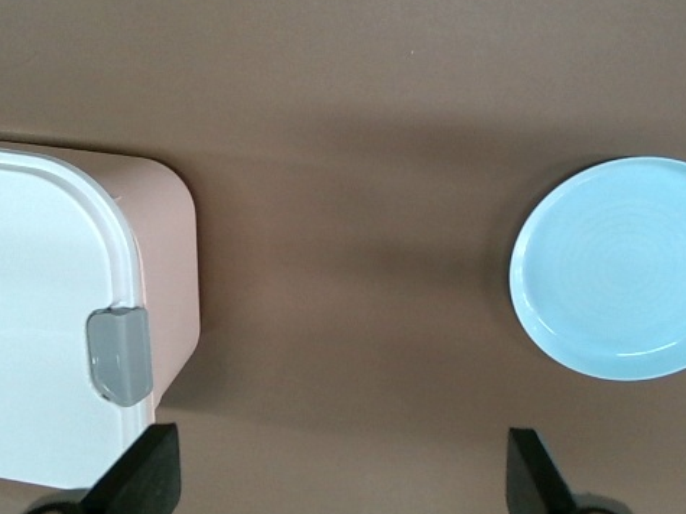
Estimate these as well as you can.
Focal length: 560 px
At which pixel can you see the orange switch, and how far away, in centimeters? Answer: Not in this picture
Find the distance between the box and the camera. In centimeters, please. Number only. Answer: 36.7
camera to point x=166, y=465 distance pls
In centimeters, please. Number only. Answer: 14.8
